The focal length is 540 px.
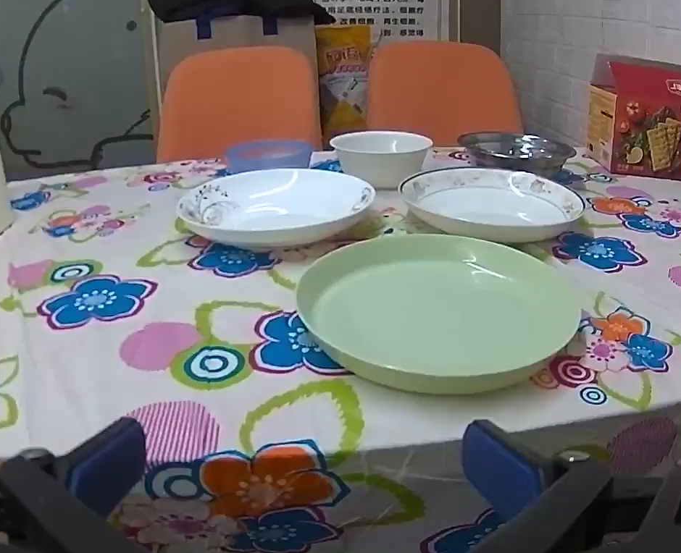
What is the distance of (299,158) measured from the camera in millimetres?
573

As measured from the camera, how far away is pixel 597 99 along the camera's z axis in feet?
2.255

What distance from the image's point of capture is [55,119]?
1551mm

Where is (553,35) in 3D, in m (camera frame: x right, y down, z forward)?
(0.542, -0.612, 1.196)

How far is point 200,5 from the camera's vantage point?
4.135 feet

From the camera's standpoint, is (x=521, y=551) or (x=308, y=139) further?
(x=308, y=139)

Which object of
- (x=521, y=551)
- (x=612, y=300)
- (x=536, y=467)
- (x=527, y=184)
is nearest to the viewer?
(x=521, y=551)

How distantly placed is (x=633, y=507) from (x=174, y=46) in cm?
147.8

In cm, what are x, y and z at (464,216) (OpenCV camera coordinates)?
(11.9, -5.9, 51.1)

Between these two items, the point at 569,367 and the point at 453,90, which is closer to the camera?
the point at 569,367

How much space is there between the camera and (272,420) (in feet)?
0.841

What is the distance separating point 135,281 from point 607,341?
1.112ft

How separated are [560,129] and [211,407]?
1.238 m

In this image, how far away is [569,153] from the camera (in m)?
0.587

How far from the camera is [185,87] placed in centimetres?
110.4

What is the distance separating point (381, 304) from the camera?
14.01 inches

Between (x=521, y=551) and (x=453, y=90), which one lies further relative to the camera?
(x=453, y=90)

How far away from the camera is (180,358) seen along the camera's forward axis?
30.4 centimetres

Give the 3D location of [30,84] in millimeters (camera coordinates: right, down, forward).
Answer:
(-1013, -646, 1485)

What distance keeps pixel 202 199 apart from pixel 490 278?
0.279 meters

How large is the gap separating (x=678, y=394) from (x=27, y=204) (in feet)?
2.312

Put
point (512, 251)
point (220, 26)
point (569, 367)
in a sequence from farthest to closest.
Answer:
1. point (220, 26)
2. point (512, 251)
3. point (569, 367)

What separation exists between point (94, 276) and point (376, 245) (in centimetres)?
22.8
